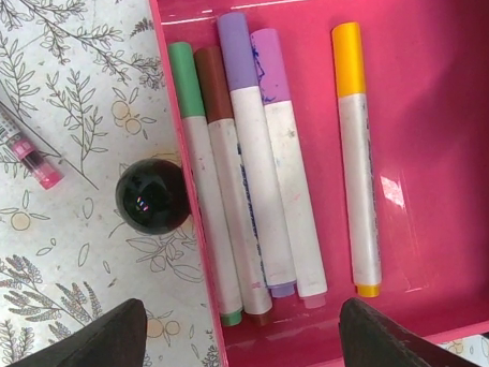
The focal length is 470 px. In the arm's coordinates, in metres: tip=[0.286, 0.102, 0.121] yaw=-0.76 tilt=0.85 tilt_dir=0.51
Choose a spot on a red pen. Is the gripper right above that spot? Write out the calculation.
Red pen: pixel (24, 151)
Going straight down, the gripper lands at: (214, 291)
Gap right in the image ≈ -0.077 m
Gap up in the image ≈ 0.062 m
Image right, in the arm's axes = (cos(yaw), sin(yaw)) = (cos(-0.76), sin(-0.76)) = (0.725, -0.689)
Image up, in the arm's axes = (-sin(yaw), cos(yaw)) = (0.689, 0.725)
Move = gap right × image right + gap up × image up = -0.077 × (0.725, -0.689) + 0.062 × (0.689, 0.725) = (-0.013, 0.098) m
Goal = tip + move = (0.286, 0.102) + (-0.013, 0.098) = (0.273, 0.200) m
Length of the move = √((-0.013)² + 0.098²) = 0.099 m
Lined up (within 0.02 m)? 0.099 ≥ 0.02, so no
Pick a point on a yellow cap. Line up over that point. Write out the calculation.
Yellow cap: pixel (345, 33)
Going straight down, the gripper lands at: (214, 291)
Gap right in the image ≈ 0.061 m
Gap up in the image ≈ 0.108 m
Image right, in the arm's axes = (cos(yaw), sin(yaw)) = (cos(-0.76), sin(-0.76)) = (0.725, -0.689)
Image up, in the arm's axes = (-sin(yaw), cos(yaw)) = (0.689, 0.725)
Move = gap right × image right + gap up × image up = 0.061 × (0.725, -0.689) + 0.108 × (0.689, 0.725) = (0.119, 0.036) m
Goal = tip + move = (0.286, 0.102) + (0.119, 0.036) = (0.405, 0.138) m
Length of the move = √(0.119² + 0.036²) = 0.124 m
Lined up before the move (within 0.02 m)? 0.124 ≥ 0.02, so no
